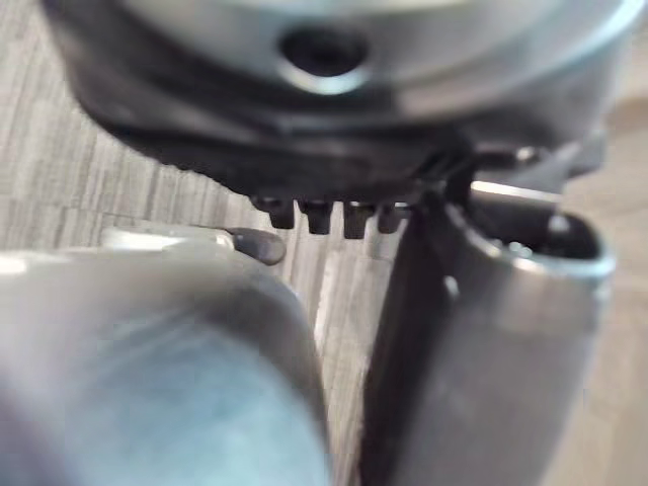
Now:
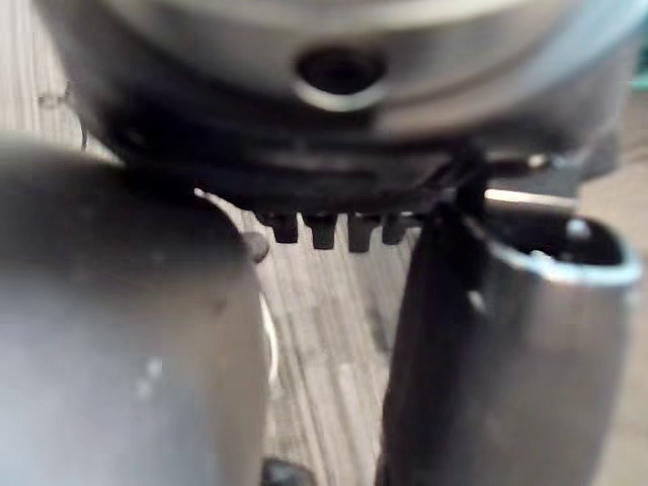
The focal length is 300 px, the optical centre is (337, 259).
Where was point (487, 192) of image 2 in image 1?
moved
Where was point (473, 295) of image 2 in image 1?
moved
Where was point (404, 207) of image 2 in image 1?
on the gripper
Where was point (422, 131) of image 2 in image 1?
moved
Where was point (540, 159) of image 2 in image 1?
moved
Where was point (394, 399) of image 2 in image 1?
on the gripper
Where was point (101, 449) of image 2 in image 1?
out of view
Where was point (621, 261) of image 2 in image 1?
on the gripper
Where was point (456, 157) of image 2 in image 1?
on the gripper
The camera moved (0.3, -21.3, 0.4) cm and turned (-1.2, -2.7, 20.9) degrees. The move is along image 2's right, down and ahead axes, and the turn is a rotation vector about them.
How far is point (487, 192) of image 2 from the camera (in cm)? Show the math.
Match in image 1: it moved, so can't triangulate
Depth by eye ~ 5.2 cm
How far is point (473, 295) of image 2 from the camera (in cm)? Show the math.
Match in image 1: it moved, so can't triangulate
Depth by eye ~ 5.0 cm
